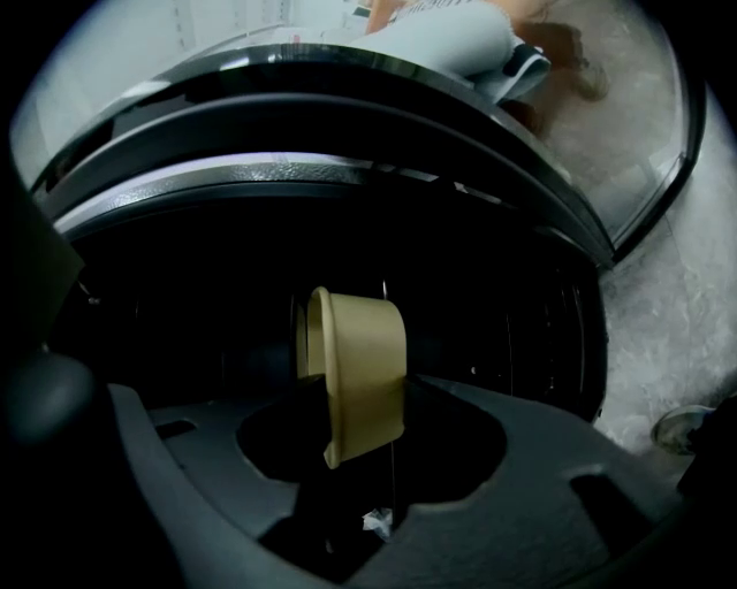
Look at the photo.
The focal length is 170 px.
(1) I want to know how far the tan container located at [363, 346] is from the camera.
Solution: It's about 89 mm away.
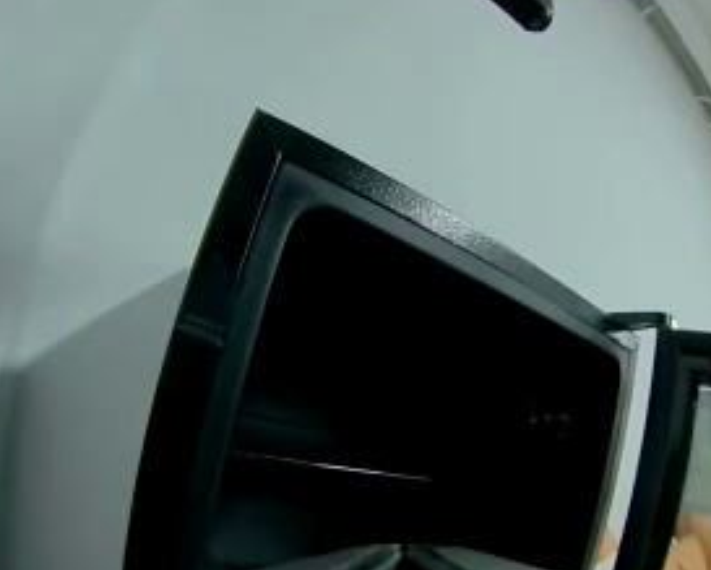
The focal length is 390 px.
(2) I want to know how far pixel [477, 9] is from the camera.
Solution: It's about 745 mm away.
